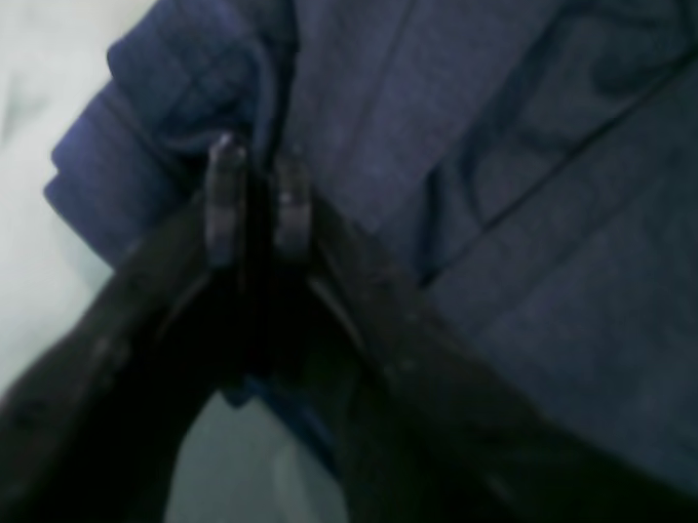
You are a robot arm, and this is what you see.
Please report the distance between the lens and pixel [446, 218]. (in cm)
15.3 centimeters
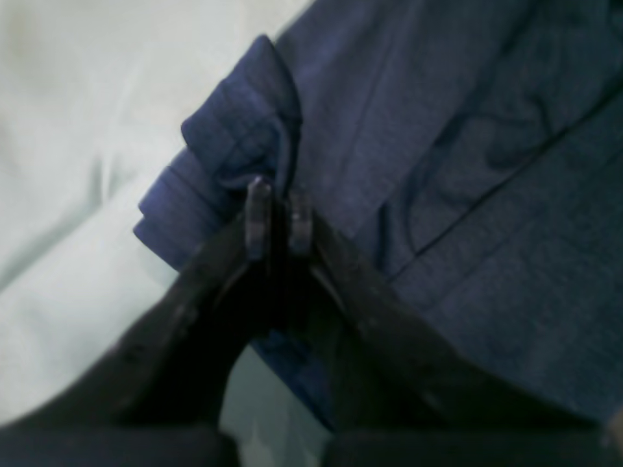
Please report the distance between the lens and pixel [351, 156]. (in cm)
14.6 centimeters
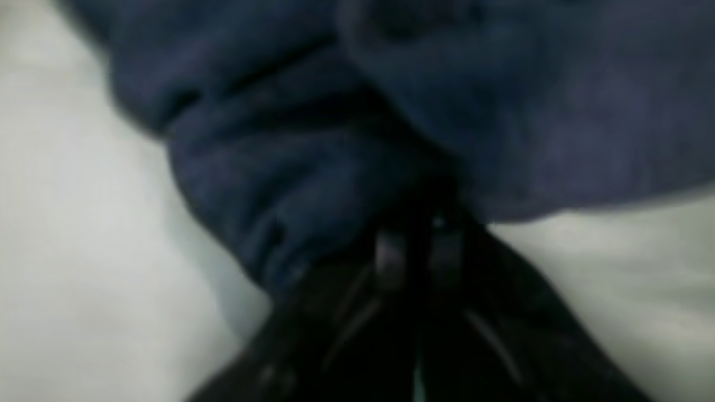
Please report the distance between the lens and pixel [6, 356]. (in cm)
10.4 centimeters
